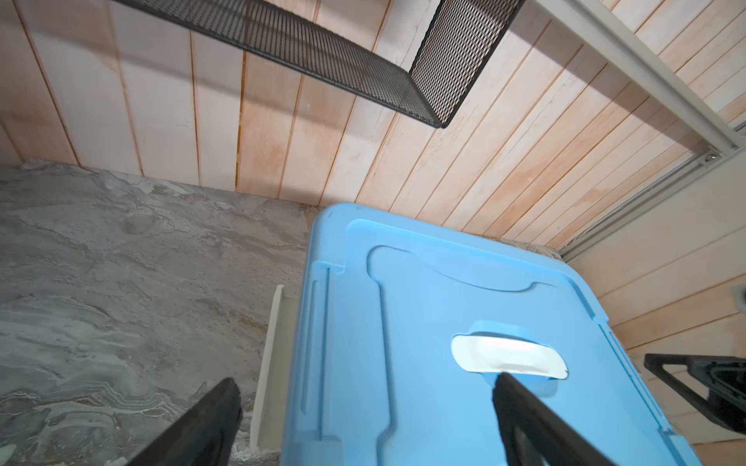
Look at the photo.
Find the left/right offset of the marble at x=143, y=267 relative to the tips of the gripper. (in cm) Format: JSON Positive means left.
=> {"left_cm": 25.8}
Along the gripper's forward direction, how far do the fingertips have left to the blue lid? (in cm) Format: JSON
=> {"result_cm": 11.3}
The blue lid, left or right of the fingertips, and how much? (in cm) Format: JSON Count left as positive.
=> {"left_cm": -3.7}
